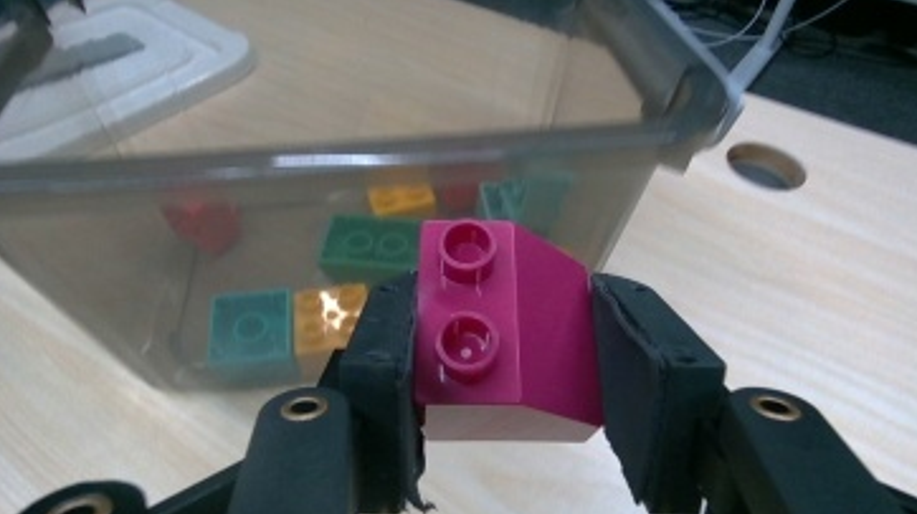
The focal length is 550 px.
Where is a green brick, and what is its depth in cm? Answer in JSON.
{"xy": [249, 343], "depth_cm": 20.6}
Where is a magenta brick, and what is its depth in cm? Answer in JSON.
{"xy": [507, 376], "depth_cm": 8.1}
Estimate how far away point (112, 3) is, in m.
0.23
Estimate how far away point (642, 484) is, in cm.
7.6
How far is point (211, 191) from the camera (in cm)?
12.9
